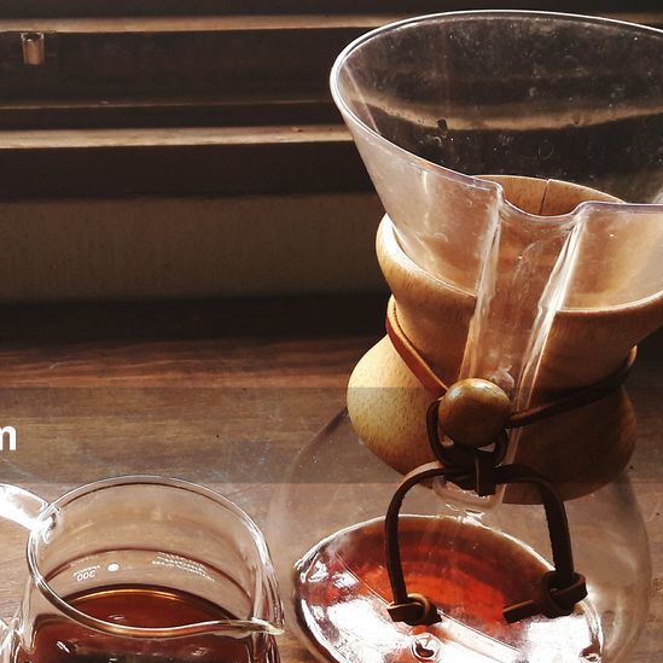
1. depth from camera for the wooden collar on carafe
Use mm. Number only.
588
